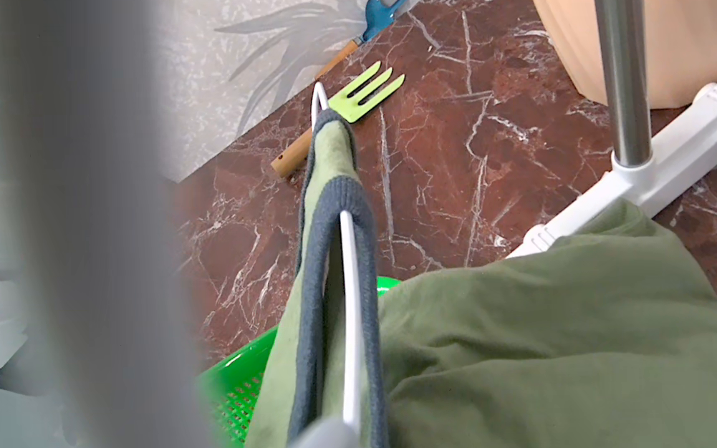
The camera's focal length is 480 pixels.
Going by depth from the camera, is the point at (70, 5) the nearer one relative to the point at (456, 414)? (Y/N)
Y
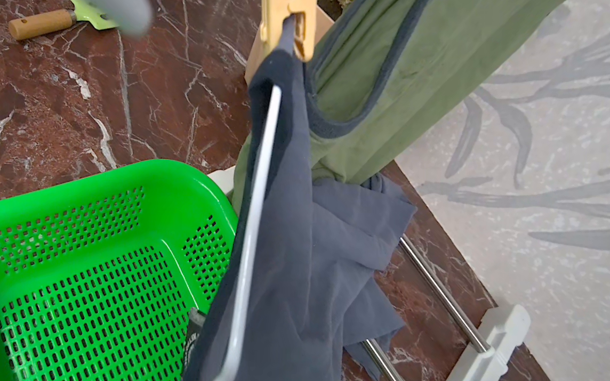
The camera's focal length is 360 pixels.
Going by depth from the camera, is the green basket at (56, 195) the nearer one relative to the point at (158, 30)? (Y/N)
Y
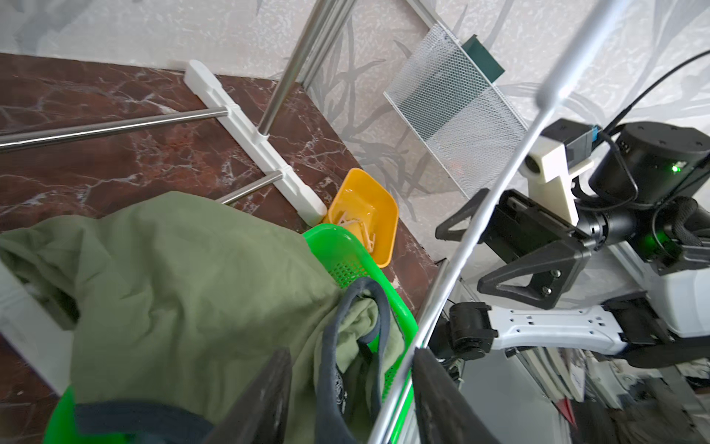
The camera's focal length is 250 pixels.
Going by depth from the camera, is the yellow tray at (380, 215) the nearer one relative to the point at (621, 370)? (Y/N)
Y
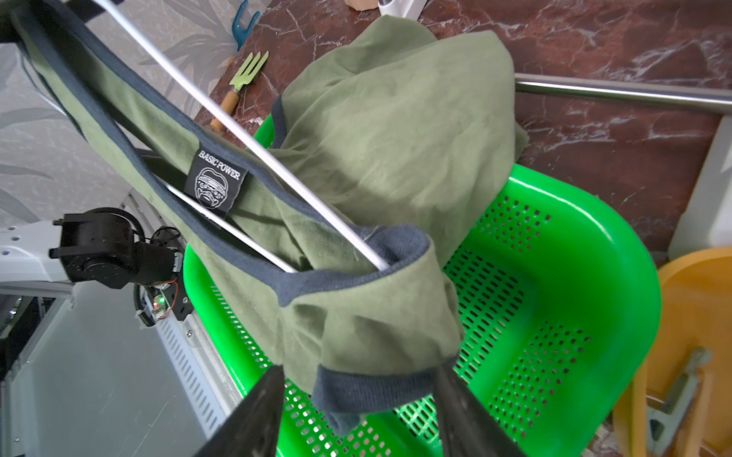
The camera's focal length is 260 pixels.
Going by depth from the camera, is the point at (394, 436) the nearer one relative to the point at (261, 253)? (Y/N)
N
